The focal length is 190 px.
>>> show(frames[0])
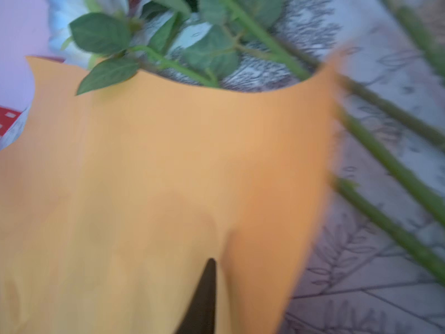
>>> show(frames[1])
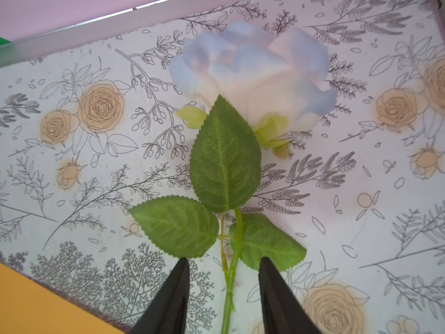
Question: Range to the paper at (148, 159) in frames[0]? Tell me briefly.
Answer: Maybe 0.139 m.

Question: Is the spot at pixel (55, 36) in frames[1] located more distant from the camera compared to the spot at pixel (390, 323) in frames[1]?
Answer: Yes.

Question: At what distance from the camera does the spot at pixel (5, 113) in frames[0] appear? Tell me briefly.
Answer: Maybe 0.458 m.

